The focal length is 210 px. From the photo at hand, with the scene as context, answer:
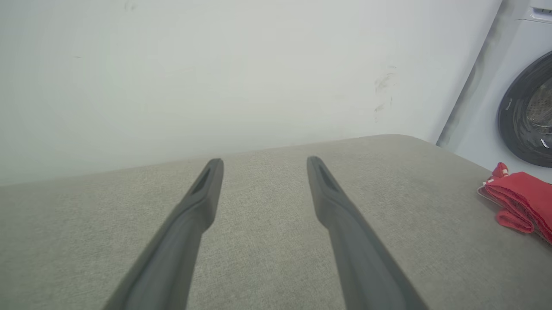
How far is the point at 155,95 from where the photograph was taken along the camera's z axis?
47.3 cm

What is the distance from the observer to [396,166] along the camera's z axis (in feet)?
1.336

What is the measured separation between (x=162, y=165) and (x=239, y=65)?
294 mm

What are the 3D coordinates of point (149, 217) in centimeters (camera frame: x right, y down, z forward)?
(-14.9, 8.4, 25.0)

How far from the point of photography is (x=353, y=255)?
60 mm

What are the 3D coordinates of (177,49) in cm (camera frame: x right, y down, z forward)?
(-20.8, -21.2, 44.8)

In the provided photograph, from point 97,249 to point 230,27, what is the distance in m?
0.464

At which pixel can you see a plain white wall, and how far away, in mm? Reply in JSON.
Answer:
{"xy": [215, 64], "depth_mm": 491}

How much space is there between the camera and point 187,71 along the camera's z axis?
1.562 ft

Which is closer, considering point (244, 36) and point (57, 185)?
point (57, 185)

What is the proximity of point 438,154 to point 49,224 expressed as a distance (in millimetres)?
702

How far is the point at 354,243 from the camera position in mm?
63

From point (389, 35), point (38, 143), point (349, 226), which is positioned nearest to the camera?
point (349, 226)

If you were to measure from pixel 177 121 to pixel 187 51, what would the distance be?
167 mm

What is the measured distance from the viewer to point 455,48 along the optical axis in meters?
0.773

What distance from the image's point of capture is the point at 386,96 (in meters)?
0.759

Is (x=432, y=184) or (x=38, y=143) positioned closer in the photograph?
(x=432, y=184)

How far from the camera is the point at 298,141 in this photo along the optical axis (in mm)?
695
